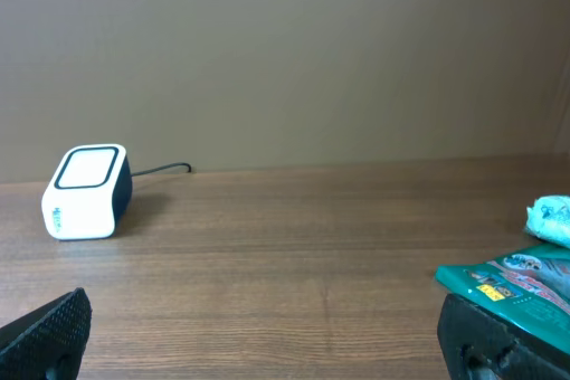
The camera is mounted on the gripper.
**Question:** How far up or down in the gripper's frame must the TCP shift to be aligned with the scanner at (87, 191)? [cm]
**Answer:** down 13.3 cm

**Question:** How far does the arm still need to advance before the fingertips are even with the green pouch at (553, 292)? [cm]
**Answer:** 18.7 cm

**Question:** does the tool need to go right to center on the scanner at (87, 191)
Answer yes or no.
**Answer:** no

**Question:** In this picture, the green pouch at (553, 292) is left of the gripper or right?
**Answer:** right

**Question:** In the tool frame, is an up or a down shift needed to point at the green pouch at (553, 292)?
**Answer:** down

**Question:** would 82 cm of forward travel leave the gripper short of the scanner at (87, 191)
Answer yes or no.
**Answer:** no

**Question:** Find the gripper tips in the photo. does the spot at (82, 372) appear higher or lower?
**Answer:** lower

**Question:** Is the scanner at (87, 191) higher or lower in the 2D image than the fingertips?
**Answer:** higher

